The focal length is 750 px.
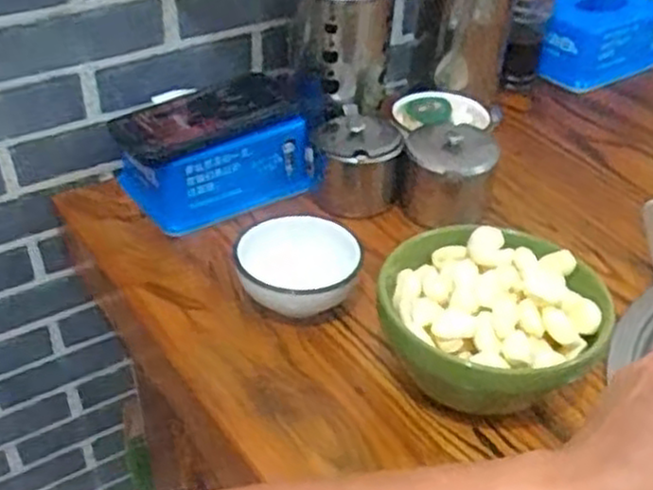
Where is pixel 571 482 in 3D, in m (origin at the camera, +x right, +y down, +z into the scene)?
(0.120, 0.118, 0.365)

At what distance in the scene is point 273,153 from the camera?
69.9 centimetres

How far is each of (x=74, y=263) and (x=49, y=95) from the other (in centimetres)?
18.1

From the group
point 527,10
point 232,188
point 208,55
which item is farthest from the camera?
point 527,10

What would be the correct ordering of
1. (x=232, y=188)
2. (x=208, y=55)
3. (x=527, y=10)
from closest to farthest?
(x=232, y=188), (x=208, y=55), (x=527, y=10)

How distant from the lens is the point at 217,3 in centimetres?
74.7

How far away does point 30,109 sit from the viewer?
0.678m

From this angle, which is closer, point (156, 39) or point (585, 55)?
point (156, 39)

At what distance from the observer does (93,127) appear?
0.718m

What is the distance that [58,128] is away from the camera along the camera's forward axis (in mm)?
702

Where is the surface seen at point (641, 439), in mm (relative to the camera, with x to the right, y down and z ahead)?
(149, 94, 358)

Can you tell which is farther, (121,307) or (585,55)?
(585,55)

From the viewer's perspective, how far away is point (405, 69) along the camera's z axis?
900 millimetres

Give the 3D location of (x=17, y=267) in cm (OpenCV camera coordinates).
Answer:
(-31.6, 2.4, 74.9)

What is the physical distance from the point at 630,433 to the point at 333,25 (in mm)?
474

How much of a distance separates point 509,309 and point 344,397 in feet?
0.430

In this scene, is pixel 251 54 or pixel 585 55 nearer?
pixel 251 54

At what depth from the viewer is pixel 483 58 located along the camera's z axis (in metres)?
0.861

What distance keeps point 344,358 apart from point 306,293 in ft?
0.186

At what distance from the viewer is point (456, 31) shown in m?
0.830

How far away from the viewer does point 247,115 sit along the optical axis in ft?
2.296

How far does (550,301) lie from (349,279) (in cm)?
14.6

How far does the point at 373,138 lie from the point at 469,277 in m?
0.215
